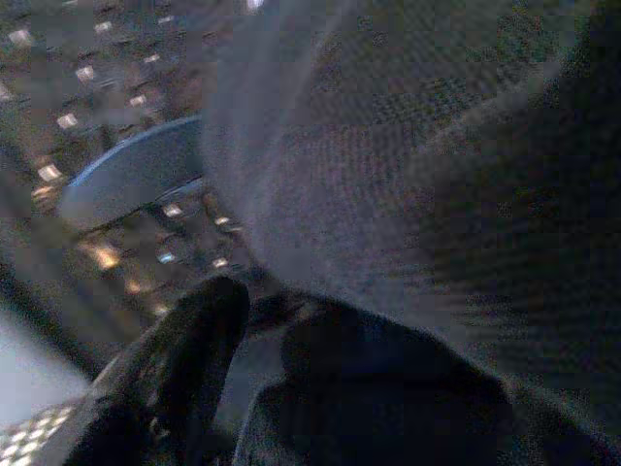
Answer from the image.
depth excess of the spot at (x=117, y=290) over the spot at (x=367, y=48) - 0.205 meters
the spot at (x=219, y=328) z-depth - 0.082 meters
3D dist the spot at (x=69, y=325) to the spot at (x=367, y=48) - 0.237 meters
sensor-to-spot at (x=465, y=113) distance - 0.054 meters
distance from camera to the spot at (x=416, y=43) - 0.058 meters
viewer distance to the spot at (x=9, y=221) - 0.231 meters
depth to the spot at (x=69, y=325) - 0.226 meters
